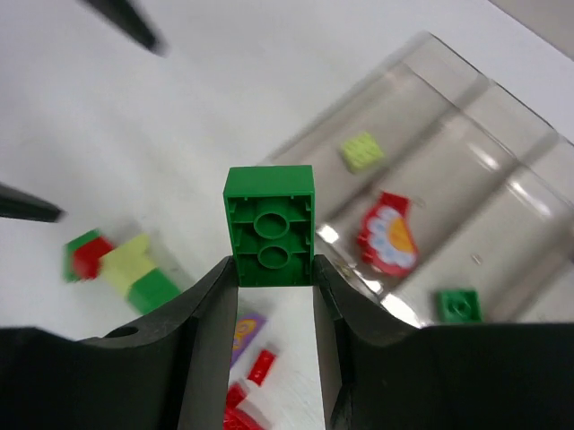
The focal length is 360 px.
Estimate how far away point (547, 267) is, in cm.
34.3
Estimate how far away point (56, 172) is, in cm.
40.9
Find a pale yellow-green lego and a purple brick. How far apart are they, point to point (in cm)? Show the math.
Pale yellow-green lego: pixel (126, 264), depth ≈ 33.1 cm
Purple brick: pixel (247, 326), depth ≈ 32.0 cm
Difference across the image ≈ 12.7 cm
Depth difference = 33.1 - 32.0 = 1.1 cm
Straight-line distance = √(difference across the image² + depth difference²) = √(12.7² + 1.1²) = 12.7 cm
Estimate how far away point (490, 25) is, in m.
0.417
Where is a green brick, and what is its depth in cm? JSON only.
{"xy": [270, 199], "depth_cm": 12.9}
